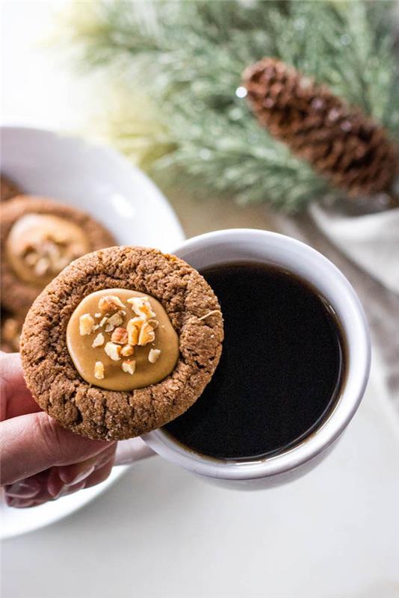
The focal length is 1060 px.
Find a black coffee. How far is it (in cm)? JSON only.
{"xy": [264, 366], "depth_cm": 38.6}
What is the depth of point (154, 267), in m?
0.353
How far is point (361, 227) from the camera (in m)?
0.491
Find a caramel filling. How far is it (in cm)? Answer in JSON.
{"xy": [122, 339], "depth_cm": 34.4}
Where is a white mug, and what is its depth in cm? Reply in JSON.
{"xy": [351, 383], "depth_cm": 36.5}
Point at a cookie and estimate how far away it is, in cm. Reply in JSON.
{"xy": [121, 329], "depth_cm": 34.5}
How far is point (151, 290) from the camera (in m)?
0.353
